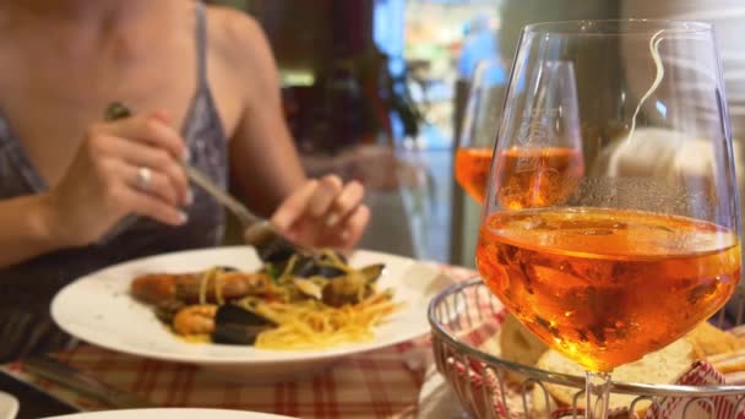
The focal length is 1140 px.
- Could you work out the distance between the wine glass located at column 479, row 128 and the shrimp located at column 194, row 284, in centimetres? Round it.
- 28 cm
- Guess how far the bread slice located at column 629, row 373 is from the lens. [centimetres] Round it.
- 65 cm
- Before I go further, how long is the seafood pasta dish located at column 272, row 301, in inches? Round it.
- 8 in
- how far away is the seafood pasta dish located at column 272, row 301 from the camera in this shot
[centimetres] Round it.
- 85 cm
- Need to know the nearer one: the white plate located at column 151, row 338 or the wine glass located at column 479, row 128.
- The white plate
